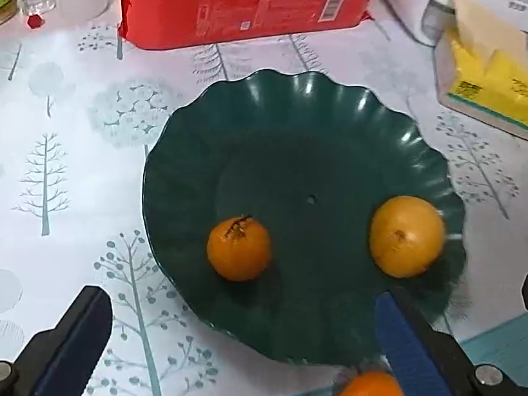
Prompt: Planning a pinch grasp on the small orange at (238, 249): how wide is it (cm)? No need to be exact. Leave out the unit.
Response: 4

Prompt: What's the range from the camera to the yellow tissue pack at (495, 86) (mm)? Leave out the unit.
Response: 335

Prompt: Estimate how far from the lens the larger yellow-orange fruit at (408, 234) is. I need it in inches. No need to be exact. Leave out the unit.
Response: 9

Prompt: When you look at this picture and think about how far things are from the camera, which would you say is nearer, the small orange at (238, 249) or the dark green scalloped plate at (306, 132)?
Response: small orange

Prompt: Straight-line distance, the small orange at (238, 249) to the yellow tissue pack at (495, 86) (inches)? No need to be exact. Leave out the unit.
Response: 12

